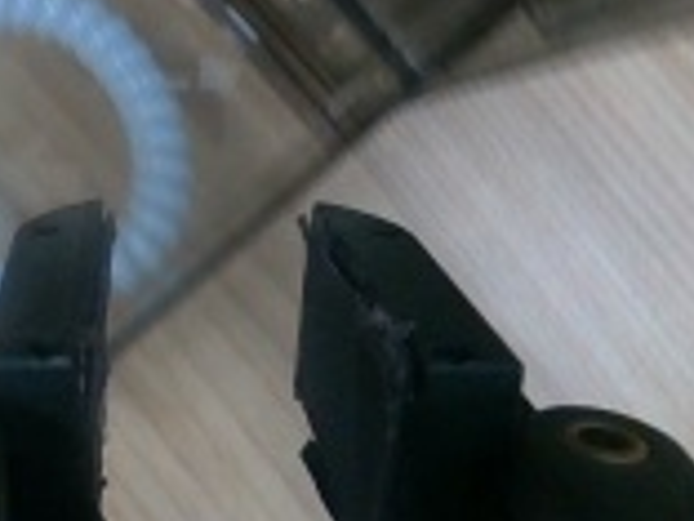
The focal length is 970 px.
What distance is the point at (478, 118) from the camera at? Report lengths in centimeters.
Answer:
20.4 cm
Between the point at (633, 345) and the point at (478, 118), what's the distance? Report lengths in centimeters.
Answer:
5.7 cm
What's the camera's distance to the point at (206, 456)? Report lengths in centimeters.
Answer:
19.0 cm
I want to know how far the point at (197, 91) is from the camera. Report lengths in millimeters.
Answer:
185 mm
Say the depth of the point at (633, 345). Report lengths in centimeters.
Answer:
21.7 cm
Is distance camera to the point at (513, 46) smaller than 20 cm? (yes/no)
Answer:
yes
